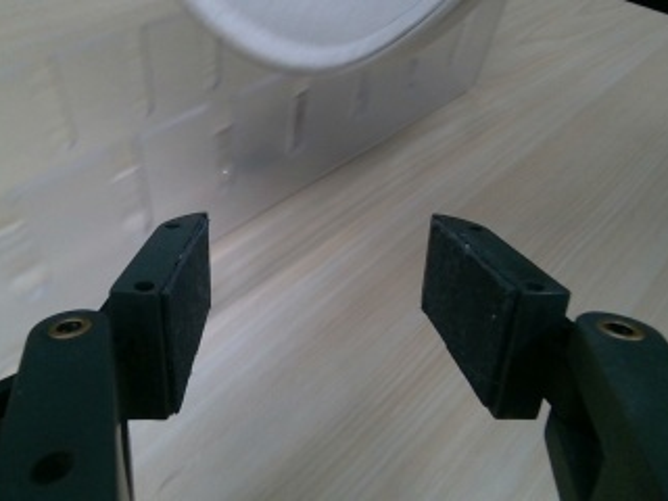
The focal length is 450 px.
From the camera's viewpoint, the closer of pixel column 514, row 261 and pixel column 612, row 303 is pixel column 514, row 261.
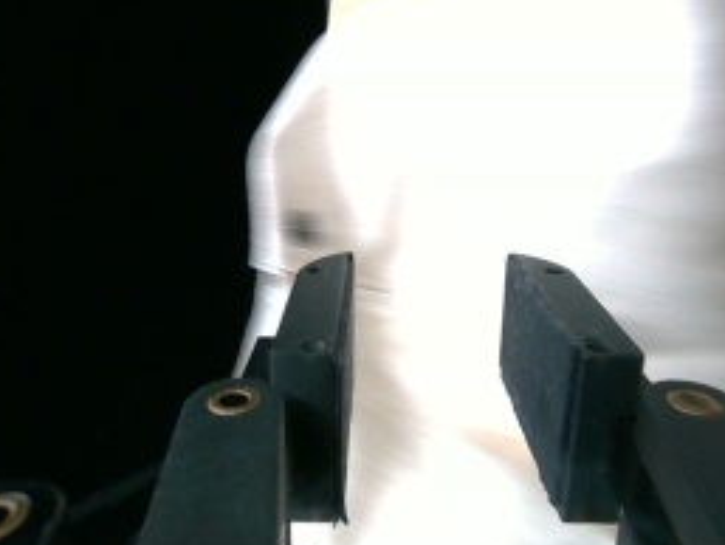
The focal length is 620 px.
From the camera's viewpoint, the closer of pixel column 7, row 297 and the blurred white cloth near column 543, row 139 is the blurred white cloth near column 543, row 139.
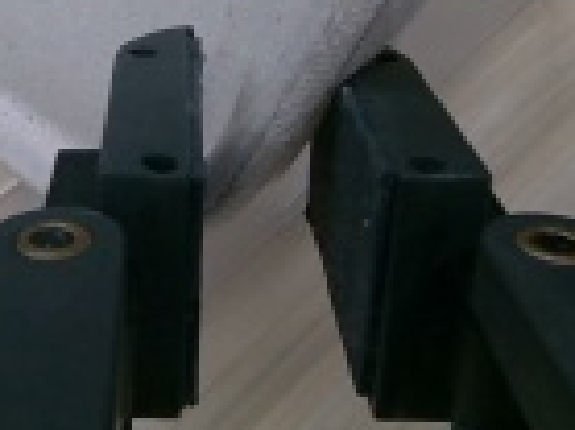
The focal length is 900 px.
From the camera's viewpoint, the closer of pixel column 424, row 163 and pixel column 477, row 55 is pixel column 424, row 163.
